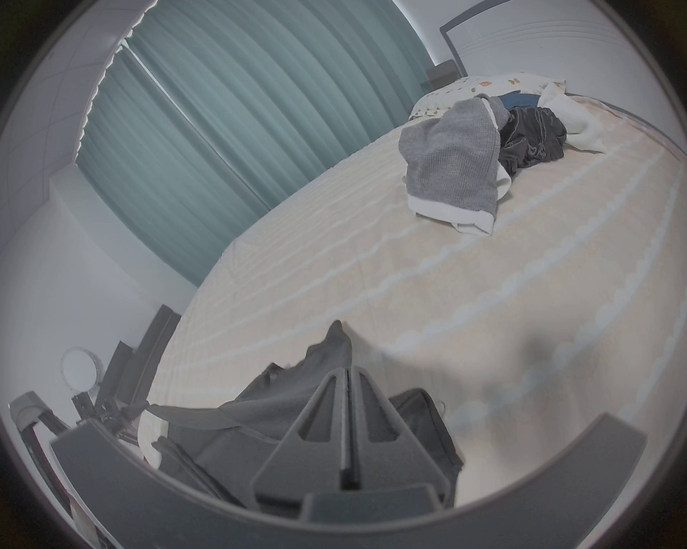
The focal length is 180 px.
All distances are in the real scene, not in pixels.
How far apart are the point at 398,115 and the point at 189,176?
176.4 centimetres

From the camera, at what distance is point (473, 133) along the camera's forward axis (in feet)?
0.539

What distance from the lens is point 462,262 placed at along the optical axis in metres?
0.179

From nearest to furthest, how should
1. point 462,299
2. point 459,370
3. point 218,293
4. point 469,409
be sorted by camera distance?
point 469,409, point 459,370, point 462,299, point 218,293

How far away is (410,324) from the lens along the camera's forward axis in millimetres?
173

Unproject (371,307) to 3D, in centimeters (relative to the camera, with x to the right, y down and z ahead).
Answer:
(3.3, 3.9, 21.3)

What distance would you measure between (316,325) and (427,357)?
14.8 cm

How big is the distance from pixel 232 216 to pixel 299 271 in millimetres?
1558

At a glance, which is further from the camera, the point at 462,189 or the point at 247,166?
the point at 247,166

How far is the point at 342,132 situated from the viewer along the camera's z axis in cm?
111.8

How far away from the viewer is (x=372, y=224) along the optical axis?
32.6 centimetres

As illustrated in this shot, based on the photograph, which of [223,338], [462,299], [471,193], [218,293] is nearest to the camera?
[462,299]

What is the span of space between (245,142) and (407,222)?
1480 mm

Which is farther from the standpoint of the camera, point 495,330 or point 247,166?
point 247,166

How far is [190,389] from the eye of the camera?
330 millimetres

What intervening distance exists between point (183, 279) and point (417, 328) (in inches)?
110.92

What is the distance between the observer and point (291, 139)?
1.127 m

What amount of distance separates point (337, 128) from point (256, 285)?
125.2 centimetres

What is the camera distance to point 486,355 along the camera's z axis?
0.116 meters

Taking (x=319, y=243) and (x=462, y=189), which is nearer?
(x=462, y=189)

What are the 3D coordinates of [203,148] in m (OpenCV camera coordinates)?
(-1.114, -1.005, 1.080)

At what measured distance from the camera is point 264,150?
1163 mm

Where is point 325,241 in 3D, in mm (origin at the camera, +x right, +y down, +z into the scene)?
(-37, -70, 387)
